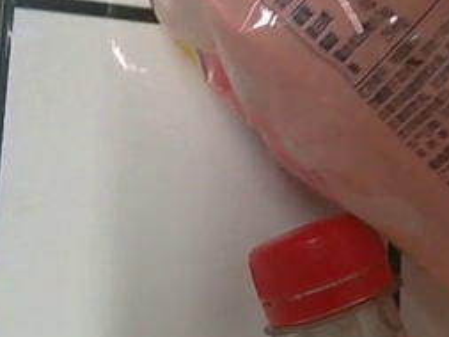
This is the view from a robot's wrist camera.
If the image is revealed gradually from the bottom up, which of the pink-labelled bottle at pixel (382, 47) or the red cap at pixel (327, 268) appears first?

the red cap

Does a leftward nudge carry the pink-labelled bottle at pixel (382, 47) away from the centre or toward the centre of the image?

toward the centre

